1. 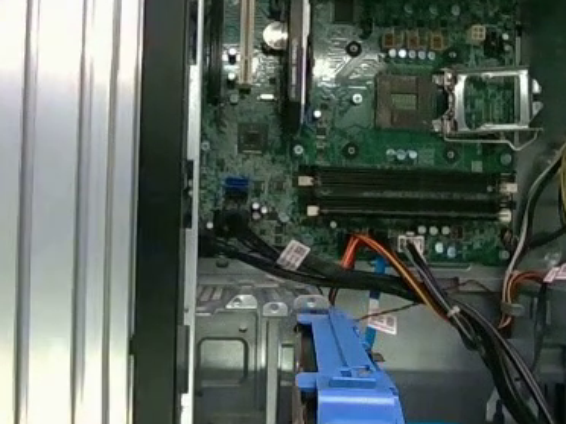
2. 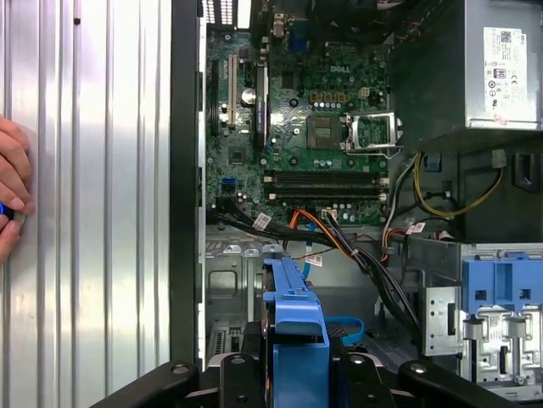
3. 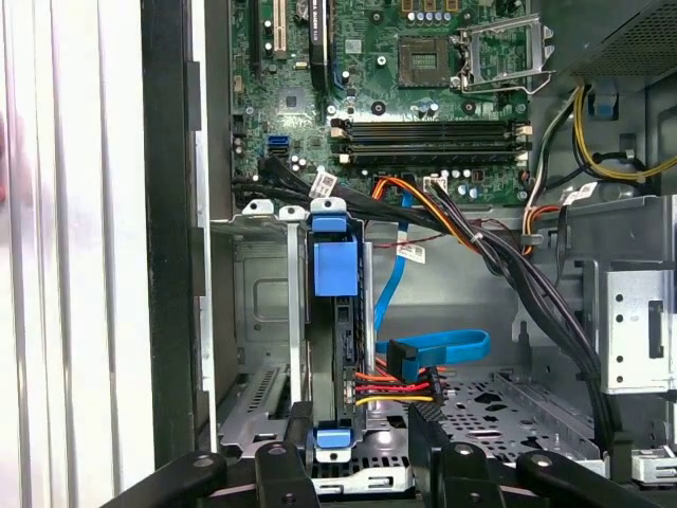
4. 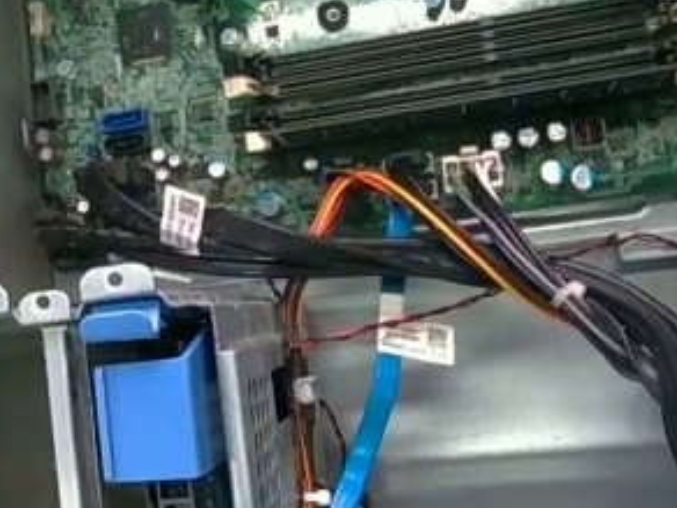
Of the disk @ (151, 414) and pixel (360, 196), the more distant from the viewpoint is pixel (360, 196).
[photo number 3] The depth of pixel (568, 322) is 0.251 metres.
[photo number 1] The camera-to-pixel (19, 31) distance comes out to 0.447 metres.
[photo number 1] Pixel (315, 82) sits 0.441 metres from the camera.
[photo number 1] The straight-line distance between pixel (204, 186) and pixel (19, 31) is 0.179 metres.
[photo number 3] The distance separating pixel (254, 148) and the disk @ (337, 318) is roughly 0.190 metres.
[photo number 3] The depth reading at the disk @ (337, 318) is 0.211 metres.
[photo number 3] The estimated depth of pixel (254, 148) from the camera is 0.342 metres.
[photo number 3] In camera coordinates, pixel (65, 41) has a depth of 0.359 metres.
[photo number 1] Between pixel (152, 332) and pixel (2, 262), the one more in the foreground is pixel (152, 332).
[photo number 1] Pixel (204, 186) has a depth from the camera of 0.431 metres.
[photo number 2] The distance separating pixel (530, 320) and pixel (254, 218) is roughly 0.275 metres.
